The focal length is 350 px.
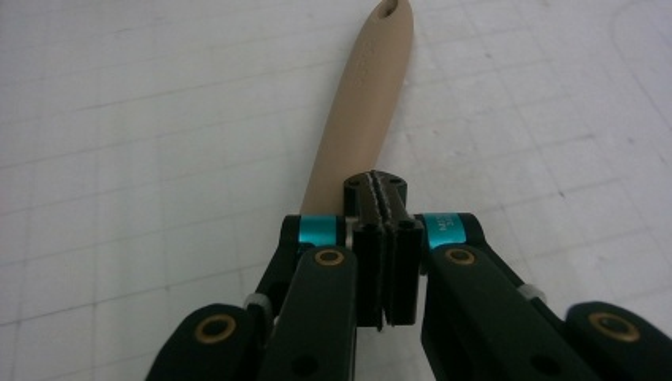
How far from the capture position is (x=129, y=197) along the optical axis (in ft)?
0.403

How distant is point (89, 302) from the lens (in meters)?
0.109

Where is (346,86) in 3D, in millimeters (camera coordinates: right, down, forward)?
(3, -33, 110)

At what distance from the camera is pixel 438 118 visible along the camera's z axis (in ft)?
0.448

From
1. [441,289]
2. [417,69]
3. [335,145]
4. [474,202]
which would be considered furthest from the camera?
[417,69]

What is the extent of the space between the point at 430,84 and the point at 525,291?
0.333ft

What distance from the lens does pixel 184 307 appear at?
0.109 meters

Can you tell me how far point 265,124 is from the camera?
0.135 metres

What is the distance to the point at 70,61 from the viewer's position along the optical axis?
147mm

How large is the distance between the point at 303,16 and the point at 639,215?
15.5 centimetres

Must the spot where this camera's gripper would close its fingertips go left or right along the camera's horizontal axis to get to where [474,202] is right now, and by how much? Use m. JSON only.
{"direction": "right", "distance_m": 0.041}

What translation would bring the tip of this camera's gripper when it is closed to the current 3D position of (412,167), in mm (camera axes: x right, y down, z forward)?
(20, -15, 16)

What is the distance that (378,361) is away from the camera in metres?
0.103

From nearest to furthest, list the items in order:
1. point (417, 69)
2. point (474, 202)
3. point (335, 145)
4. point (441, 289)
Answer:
point (441, 289), point (335, 145), point (474, 202), point (417, 69)

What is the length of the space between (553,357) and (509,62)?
136mm

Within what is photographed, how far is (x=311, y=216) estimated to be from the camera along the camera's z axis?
0.084 metres

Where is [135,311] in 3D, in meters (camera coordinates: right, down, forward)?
(-0.063, 0.039, 0.108)

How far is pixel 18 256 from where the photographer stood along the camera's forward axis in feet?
0.377

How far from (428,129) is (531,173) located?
0.041 m

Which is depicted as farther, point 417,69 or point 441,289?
point 417,69

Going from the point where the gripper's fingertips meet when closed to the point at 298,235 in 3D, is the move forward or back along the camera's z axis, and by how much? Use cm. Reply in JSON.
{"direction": "back", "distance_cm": 3.2}

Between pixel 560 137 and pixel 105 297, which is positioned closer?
pixel 105 297

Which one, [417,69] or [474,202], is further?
[417,69]

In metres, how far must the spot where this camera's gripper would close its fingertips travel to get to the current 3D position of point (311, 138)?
0.038

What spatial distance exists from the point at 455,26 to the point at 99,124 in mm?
157

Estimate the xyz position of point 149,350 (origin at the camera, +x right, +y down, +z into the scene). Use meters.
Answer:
(-0.057, 0.049, 0.104)
